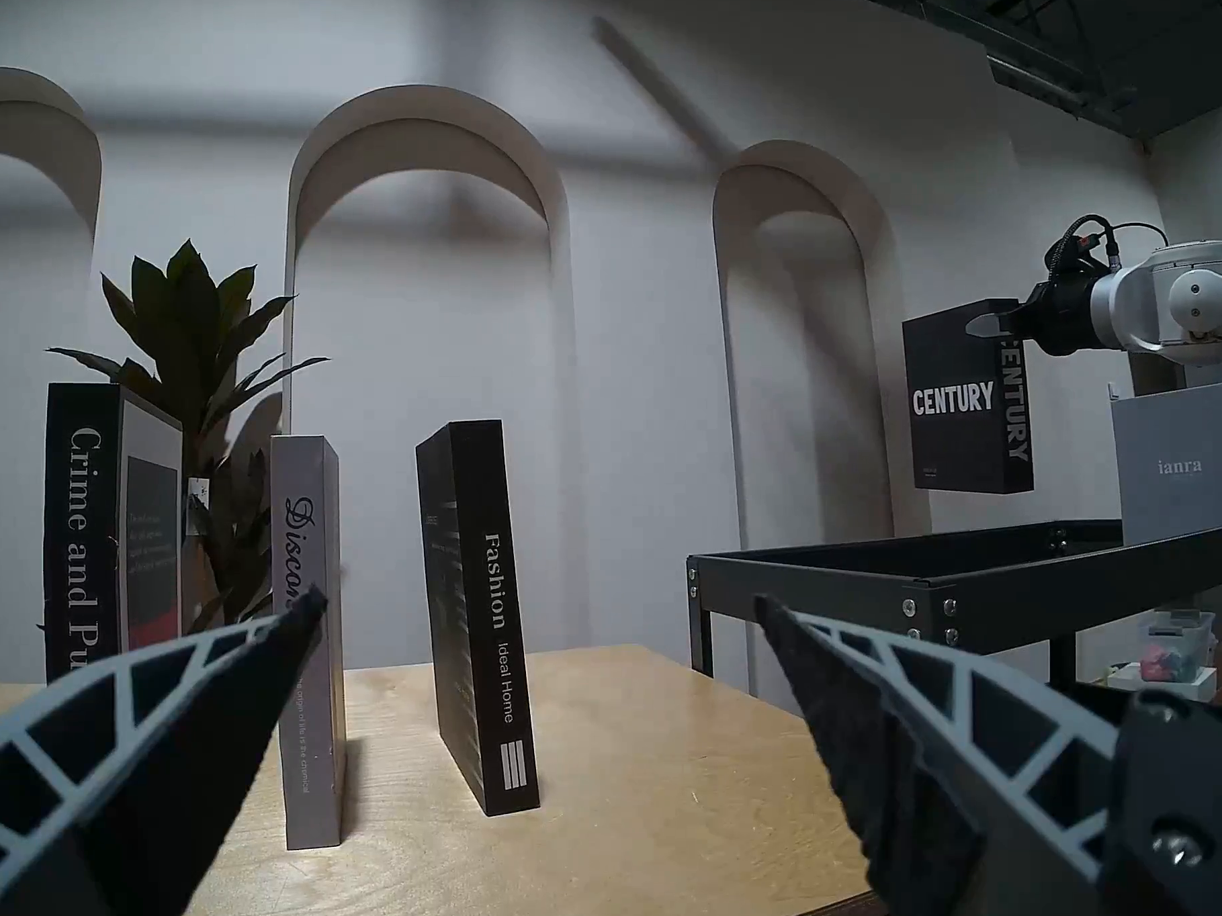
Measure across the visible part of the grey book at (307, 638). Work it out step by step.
Actual size ≈ 23.8 cm
Endpoints: (302, 436), (314, 846)
Size in pixels = √((314 − 302)² + (846 − 436)²) = 410 px
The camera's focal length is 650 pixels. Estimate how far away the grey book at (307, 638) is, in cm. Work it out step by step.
Distance from the camera = focal length × actual size ÷ size in pixels = 650 × 23.8 ÷ 410 = 37.7 cm
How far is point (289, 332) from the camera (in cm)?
175.9
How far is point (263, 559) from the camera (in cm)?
148.9
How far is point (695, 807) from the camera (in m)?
0.389
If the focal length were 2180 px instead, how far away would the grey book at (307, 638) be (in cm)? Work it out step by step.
Distance from the camera = focal length × actual size ÷ size in pixels = 2180 × 23.8 ÷ 410 = 126.5 cm
